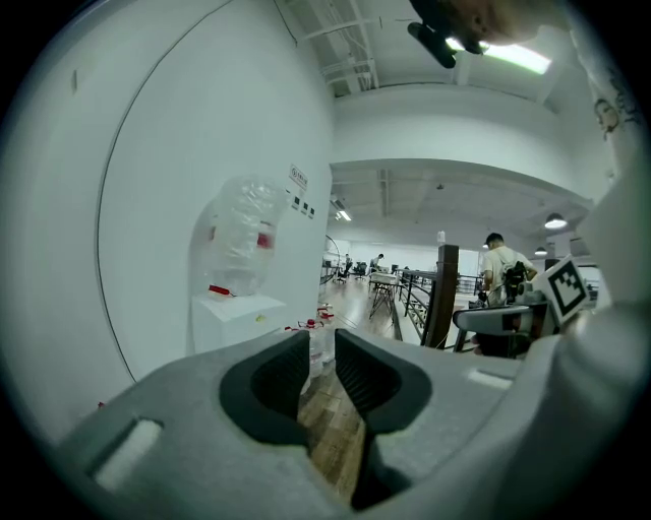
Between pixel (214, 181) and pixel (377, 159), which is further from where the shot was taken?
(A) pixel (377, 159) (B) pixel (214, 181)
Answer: (A)
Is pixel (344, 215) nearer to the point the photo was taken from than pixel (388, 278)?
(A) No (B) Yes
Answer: (A)
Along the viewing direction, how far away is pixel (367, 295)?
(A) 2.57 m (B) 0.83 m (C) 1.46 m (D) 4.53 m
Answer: (D)
